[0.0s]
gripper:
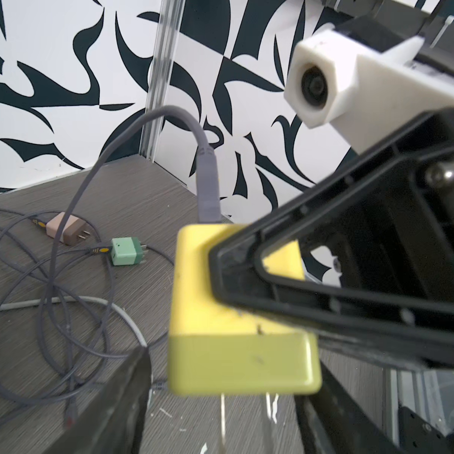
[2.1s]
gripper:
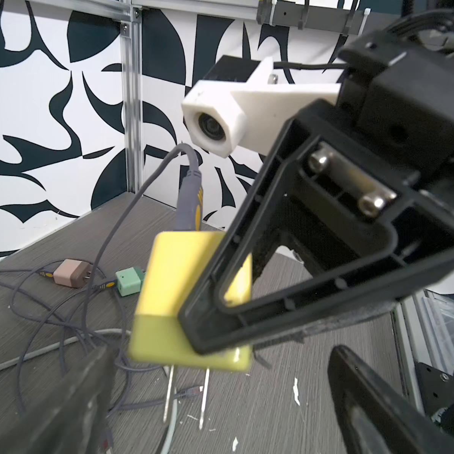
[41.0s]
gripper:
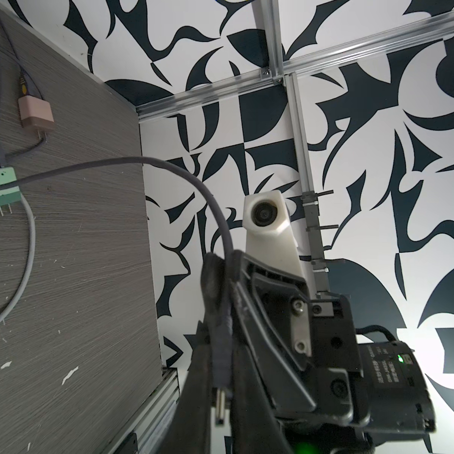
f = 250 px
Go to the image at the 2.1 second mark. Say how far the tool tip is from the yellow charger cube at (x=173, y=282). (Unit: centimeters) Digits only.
3.2
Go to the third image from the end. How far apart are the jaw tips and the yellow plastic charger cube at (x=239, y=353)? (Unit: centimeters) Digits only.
3.3
